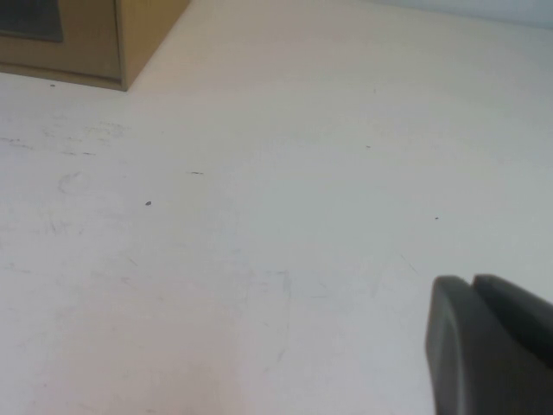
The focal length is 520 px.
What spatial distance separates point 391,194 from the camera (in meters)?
0.369

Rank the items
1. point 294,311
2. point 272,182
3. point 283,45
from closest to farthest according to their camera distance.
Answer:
point 294,311 → point 272,182 → point 283,45

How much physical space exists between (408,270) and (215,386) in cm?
13.7

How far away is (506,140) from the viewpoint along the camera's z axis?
44.3 centimetres

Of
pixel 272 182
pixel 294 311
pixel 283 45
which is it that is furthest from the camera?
pixel 283 45

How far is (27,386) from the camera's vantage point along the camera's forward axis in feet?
0.770

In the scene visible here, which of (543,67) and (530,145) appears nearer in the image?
(530,145)

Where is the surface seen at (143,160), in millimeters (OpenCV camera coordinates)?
(-89, -38, 370)

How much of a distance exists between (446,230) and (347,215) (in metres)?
0.065

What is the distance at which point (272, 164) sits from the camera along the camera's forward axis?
382 millimetres

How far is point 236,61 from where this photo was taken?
506 mm

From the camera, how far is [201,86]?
463 mm

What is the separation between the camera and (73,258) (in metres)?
0.294

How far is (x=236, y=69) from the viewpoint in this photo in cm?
49.3

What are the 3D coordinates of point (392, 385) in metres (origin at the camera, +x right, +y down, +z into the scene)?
(0.059, 0.083, 0.254)

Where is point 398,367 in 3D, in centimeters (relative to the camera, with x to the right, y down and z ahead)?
(6.4, 7.7, 26.2)

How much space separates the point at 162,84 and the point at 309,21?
23.2 cm

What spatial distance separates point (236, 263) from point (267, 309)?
0.037 m

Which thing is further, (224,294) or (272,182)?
(272,182)

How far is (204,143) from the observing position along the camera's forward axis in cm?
39.5

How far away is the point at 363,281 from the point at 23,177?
227 millimetres

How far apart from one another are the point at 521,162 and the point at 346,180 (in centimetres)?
15.2

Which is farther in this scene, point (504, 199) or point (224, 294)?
point (504, 199)
